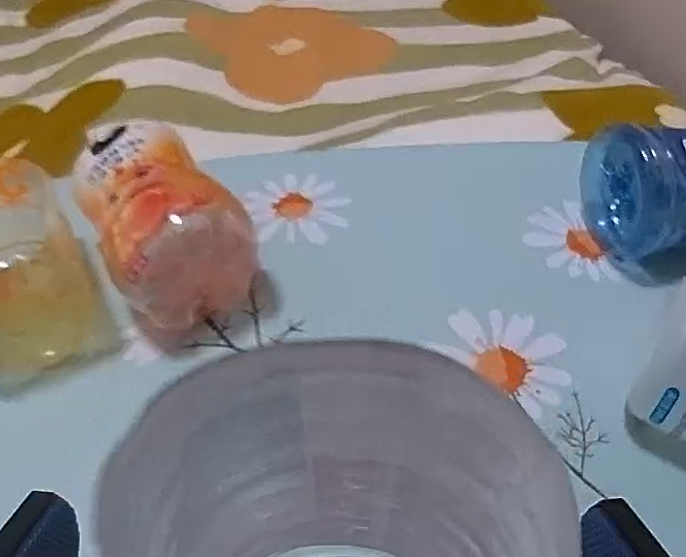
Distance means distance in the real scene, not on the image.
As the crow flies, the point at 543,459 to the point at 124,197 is 0.194 m.
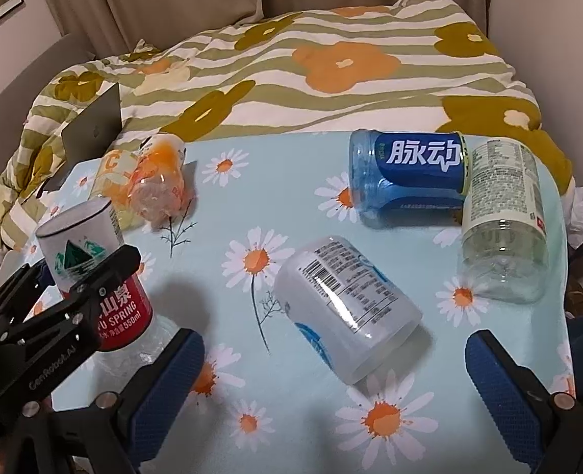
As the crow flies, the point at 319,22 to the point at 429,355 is 1.096 m.
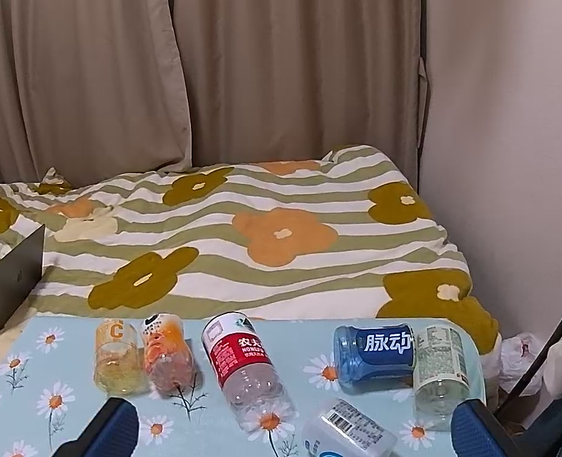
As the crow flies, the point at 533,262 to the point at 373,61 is 1.085 m.
